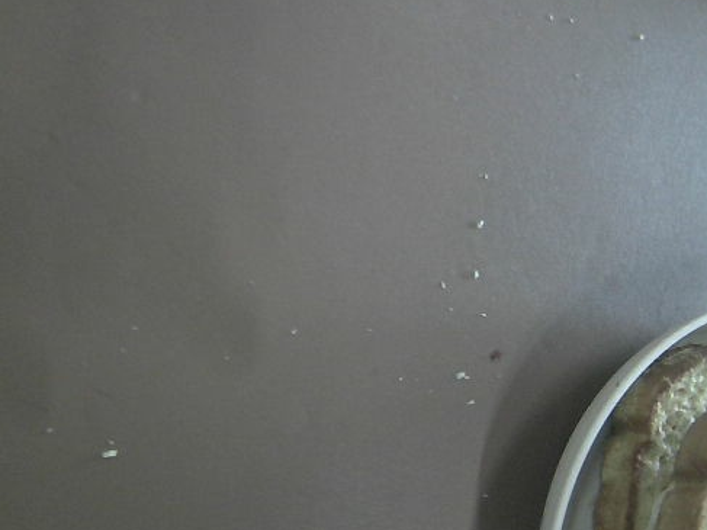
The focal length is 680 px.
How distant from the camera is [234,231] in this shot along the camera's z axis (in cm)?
22.4

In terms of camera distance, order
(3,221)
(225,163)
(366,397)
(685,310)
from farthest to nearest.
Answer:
(685,310) > (366,397) > (225,163) > (3,221)

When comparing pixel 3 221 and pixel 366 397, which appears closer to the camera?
pixel 3 221

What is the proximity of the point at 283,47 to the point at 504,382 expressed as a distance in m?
0.150

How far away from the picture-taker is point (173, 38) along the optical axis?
21.3 cm

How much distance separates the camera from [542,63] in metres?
0.264

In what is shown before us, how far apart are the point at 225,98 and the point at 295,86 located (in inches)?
0.97

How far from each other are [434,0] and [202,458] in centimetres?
18.1

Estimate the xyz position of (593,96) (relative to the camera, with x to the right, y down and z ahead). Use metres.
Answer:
(0.096, -0.068, 0.273)

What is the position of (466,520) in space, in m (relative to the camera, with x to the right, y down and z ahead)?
(0.043, 0.097, 0.262)

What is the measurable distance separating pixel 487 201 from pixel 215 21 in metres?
0.118

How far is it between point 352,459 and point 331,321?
1.98 inches

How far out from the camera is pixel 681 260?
293mm

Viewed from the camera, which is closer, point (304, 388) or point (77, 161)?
point (77, 161)

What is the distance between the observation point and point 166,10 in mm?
212

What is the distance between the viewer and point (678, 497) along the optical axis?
0.240 meters

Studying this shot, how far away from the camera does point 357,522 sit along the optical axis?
0.807ft

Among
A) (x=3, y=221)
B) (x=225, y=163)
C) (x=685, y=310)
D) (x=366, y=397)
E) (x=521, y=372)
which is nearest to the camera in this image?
(x=3, y=221)

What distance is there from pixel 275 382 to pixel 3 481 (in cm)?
8.8

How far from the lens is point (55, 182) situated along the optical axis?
0.203 metres

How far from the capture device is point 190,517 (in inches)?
8.83

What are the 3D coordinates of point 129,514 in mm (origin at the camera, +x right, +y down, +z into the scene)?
(-72, 80, 217)
